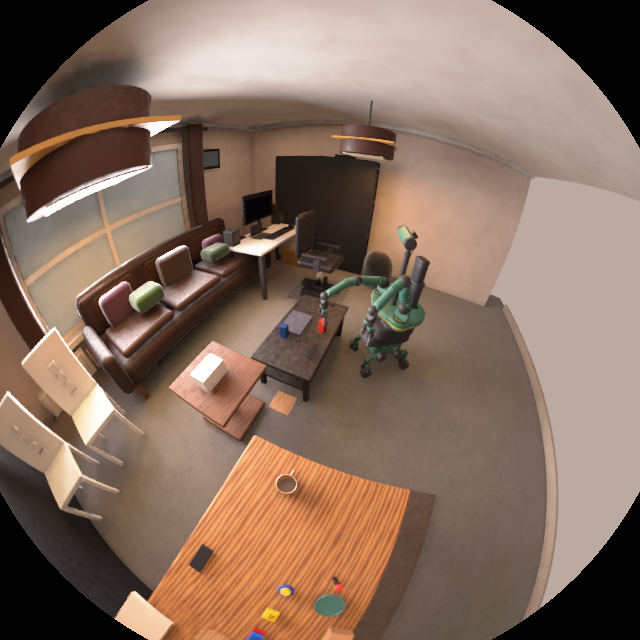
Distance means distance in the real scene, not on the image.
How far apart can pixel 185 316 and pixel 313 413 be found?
1.642 m

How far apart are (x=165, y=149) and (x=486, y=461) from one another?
5.175 metres

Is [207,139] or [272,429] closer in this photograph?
[272,429]

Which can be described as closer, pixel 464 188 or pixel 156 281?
pixel 156 281

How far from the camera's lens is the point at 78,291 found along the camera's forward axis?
138.9cm

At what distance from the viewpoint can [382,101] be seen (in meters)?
1.400

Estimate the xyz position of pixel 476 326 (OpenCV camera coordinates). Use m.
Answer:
(2.560, 0.106, 2.946)

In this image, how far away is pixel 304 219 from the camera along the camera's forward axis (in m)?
2.569

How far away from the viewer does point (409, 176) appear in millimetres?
2755

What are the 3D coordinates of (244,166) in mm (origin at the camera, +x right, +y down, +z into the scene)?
(-1477, -3003, 3371)

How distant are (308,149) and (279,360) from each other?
356.1cm

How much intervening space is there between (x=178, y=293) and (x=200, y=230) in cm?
111.3

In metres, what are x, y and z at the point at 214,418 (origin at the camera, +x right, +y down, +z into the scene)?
(-0.658, 0.614, 1.160)

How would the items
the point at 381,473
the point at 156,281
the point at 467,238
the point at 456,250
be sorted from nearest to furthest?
1. the point at 381,473
2. the point at 156,281
3. the point at 467,238
4. the point at 456,250

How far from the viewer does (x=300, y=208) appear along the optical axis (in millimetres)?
3476

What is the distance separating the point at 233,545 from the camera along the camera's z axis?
1.713 feet

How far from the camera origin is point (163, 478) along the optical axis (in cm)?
113.9

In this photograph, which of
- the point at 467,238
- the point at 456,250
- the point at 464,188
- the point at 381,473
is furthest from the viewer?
the point at 456,250

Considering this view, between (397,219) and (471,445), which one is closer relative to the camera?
(471,445)

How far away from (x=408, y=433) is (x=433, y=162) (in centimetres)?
367.8

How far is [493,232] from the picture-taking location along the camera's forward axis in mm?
2644

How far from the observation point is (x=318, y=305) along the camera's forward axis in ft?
7.719

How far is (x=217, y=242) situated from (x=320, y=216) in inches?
68.99
